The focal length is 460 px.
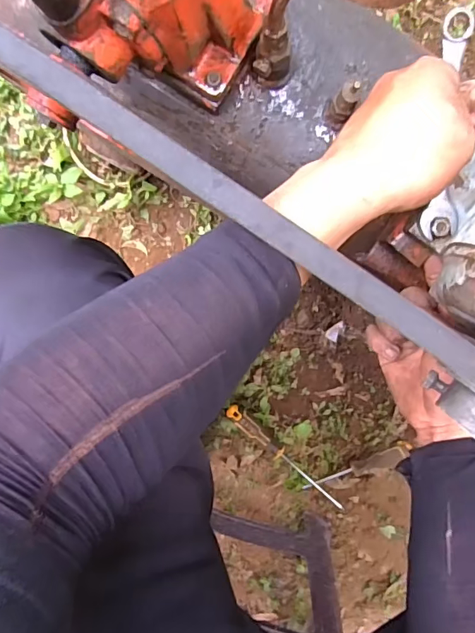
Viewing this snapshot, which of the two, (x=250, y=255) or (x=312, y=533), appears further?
(x=312, y=533)

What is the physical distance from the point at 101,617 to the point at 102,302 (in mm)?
199

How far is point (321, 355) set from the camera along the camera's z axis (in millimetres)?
695

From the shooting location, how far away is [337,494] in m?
0.740

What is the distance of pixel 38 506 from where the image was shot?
18.2 cm

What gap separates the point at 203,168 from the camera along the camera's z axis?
221 millimetres

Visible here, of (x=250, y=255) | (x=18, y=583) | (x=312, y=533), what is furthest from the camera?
(x=312, y=533)

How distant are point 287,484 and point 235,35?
612 millimetres

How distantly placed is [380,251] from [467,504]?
204mm

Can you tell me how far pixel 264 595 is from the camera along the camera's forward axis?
76.8cm

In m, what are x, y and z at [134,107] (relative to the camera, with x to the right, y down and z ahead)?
(-0.090, -0.183, 0.398)

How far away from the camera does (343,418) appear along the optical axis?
28.06 inches

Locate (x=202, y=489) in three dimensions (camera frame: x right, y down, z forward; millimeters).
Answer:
(-28, 137, 362)

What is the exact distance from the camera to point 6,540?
0.539ft

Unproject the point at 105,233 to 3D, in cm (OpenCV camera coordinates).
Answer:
(-19.7, -12.4, 67.8)

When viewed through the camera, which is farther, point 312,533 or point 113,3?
point 312,533

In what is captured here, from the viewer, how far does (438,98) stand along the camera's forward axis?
0.256 meters

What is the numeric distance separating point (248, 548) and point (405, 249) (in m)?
0.610

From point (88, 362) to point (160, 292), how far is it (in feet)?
0.153

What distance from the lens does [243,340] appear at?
23.5 centimetres

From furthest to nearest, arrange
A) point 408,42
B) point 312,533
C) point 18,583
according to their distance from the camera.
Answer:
point 312,533, point 408,42, point 18,583

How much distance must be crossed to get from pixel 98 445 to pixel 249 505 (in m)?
0.609

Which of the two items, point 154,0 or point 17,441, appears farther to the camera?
point 154,0
